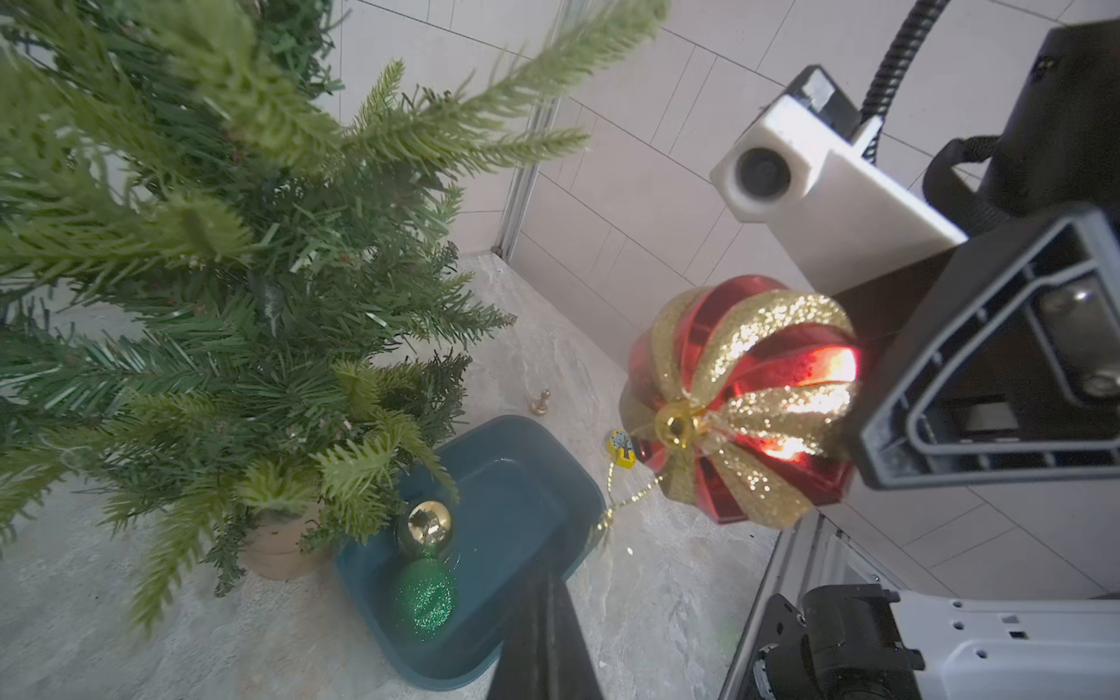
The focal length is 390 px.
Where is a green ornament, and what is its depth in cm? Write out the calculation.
Position in the image: (426, 601)
Edges: (398, 583), (452, 612)
Span in the image = sqrt((452 - 398)^2 + (612 - 583)^2) = 61 px
Physical span: about 4.9 cm
Distance = focal length * physical span / span in the image = 390 * 4.9 / 61 = 31.3 cm
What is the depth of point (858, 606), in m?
0.338
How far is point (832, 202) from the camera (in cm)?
15.2
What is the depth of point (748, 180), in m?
0.158
